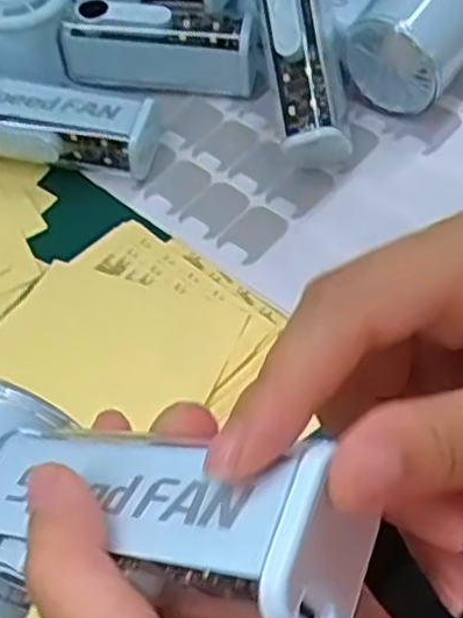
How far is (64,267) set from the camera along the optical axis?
397 mm

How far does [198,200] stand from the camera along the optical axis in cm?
41.8

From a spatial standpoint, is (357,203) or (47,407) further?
(357,203)

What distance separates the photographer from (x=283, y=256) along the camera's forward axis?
39.0cm

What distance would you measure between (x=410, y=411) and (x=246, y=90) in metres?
0.322

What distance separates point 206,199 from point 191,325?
7.8 cm

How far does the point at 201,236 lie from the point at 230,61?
9.9 cm

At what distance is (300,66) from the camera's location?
39.2cm

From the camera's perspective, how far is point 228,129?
0.447 meters

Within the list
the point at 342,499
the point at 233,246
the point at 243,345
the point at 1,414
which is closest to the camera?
the point at 342,499

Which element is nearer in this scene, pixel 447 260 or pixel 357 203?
pixel 447 260

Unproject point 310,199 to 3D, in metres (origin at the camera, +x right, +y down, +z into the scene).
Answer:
(0.040, -0.055, 0.410)

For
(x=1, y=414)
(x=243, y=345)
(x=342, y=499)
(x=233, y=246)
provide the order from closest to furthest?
(x=342, y=499), (x=1, y=414), (x=243, y=345), (x=233, y=246)

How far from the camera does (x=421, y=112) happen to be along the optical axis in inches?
16.81

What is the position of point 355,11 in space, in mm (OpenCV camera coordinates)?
(67, -157, 439)

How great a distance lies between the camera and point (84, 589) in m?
0.154

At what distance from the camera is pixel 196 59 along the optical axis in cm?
44.1

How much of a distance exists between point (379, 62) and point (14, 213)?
204 millimetres

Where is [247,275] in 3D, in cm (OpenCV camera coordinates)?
(0.8, -1.6, 38.8)

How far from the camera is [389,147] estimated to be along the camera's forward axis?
1.402ft

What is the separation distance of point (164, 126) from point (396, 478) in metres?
0.330

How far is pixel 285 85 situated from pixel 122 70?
0.106 meters

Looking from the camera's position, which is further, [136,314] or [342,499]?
[136,314]
